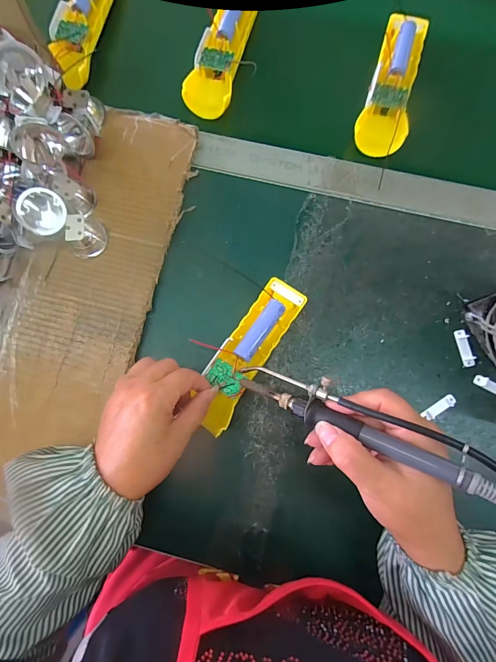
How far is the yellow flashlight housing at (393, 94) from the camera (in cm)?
35.4
